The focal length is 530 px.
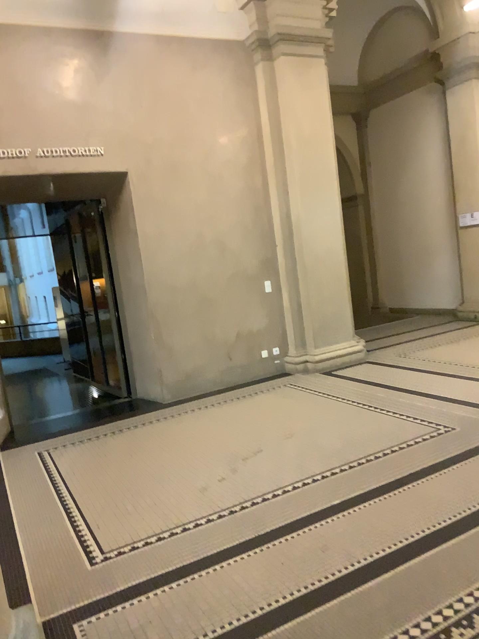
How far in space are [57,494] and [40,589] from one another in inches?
50.0

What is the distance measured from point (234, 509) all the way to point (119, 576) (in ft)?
2.82

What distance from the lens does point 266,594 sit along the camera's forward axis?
2.45 meters

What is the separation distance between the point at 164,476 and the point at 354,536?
1703 millimetres

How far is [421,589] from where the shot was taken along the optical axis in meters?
2.34

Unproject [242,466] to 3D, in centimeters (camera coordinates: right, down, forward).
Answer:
(3, 118, 406)

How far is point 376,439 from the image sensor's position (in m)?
4.23

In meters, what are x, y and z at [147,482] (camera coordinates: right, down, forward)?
(-0.69, 1.28, 4.00)

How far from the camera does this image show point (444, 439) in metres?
4.06

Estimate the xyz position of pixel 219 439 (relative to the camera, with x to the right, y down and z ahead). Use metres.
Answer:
(-0.17, 1.14, 4.77)

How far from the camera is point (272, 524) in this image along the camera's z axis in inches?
123

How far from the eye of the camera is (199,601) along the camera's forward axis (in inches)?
97.0

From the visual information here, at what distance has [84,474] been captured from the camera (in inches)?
170

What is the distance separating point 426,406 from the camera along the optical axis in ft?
15.8

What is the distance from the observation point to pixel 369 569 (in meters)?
2.54
